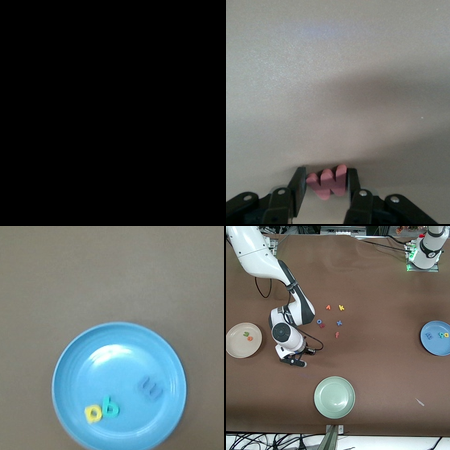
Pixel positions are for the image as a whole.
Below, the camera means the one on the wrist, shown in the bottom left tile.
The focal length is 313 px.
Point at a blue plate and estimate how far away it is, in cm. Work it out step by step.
Location: (122, 355)
Edges: (51, 389), (186, 389)
Apparent size = 186 - 51 = 135 px
True size ≈ 19.8 cm
Depth = focal length × true size / apparent size = 313 × 19.8 / 135 = 45.9 cm
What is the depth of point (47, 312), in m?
0.48
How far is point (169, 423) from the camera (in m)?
0.46
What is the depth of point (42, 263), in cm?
47.3
